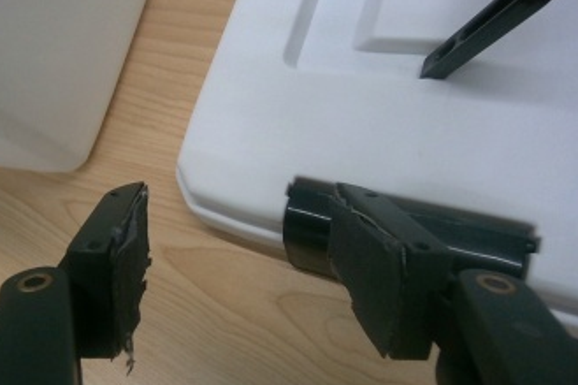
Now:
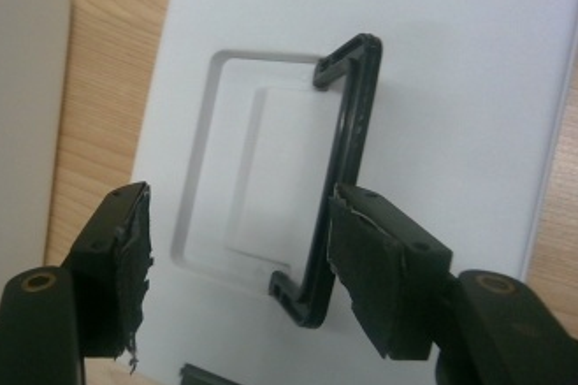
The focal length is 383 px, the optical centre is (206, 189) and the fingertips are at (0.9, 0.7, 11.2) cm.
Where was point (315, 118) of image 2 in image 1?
out of view
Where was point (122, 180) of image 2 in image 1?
[211, 39]
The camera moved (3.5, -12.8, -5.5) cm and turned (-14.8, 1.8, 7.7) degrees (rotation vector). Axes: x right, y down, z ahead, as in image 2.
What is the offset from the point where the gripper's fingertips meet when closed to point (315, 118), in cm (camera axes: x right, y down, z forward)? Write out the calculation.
Match in image 1: out of view, so can't triangulate
Depth by eye: about 17.1 cm
Right of the camera = (x - centre x) * depth / focal length = (315 - 206) * 17.1 / 383 = 4.9 cm
Down from the camera = (y - centre y) * depth / focal length = (118 - 189) * 17.1 / 383 = -3.2 cm
From the fingertips = (right, down, depth) - fingertips = (4.9, -3.2, 17.1) - (0.9, 0.7, 11.2) = (4.0, -3.9, 5.9) cm
Would closing now pinch that exact spot? no
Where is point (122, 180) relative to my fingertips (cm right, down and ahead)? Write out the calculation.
Match in image 1: (211, 39)
Lens distortion: small
With the camera's turn undone = (211, 39) rotated by (14.8, -1.8, -7.7) degrees = (168, -89)
Disparity in y = -89 - 180 = -269 px
Pixels from centre = -89 - 189 = -278 px
Depth = (focal length * move down - pixels from centre * move ahead) / disparity = (383 * (-12.8) - (-278) * (-5.5)) / (-269) = (-4902.4 - 1529) / (-269) = -6431.4 / (-269) = 23.9 cm
Right of the camera = (x - centre x) * depth / focal length = (122 - 206) * 23.9 / 383 = -5.2 cm
Down from the camera = (y - centre y) * depth / focal length = (180 - 189) * 23.9 / 383 = -0.6 cm
From the fingertips = (right, down, depth) - fingertips = (-5.2, -0.6, 23.9) - (0.9, 0.7, 11.2) = (-6.1, -1.3, 12.7) cm
Would closing now pinch that exact spot? no
